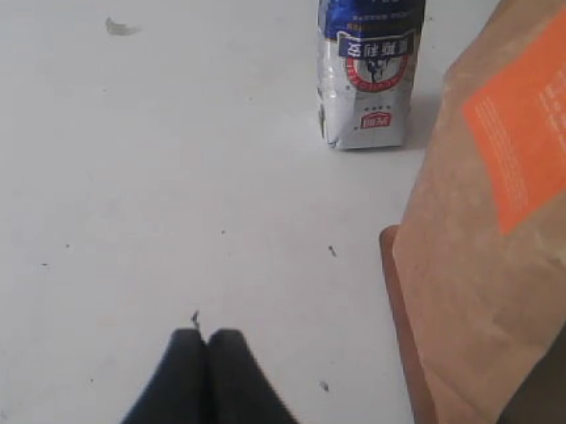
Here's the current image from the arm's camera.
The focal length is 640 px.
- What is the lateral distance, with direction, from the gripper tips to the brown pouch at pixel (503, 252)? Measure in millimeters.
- Right 88 mm.
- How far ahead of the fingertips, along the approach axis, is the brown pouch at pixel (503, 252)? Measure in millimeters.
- 73 mm.
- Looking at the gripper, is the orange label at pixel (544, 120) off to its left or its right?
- Right.
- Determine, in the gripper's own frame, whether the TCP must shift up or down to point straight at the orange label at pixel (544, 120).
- Up.
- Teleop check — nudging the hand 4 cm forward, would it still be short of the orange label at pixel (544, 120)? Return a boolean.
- True
